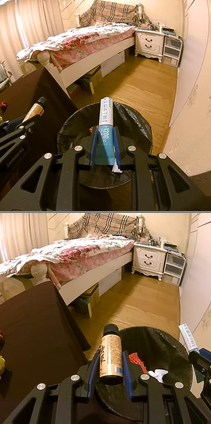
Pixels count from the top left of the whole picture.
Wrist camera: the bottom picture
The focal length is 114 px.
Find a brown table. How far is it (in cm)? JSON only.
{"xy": [35, 321], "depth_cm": 18.7}
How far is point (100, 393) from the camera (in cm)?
21.6
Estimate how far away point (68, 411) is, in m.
0.05
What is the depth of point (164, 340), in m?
0.30
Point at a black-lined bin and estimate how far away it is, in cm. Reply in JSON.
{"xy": [170, 352], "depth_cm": 29.1}
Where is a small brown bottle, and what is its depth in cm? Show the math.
Position in the image: (110, 355)
Endpoints: (99, 354), (122, 354)
Apparent span = 122 - 99 = 23 px
Physical span ≈ 2.2 cm
Depth = focal length × physical span / apparent span = 114 × 2.2 / 23 = 10.9 cm
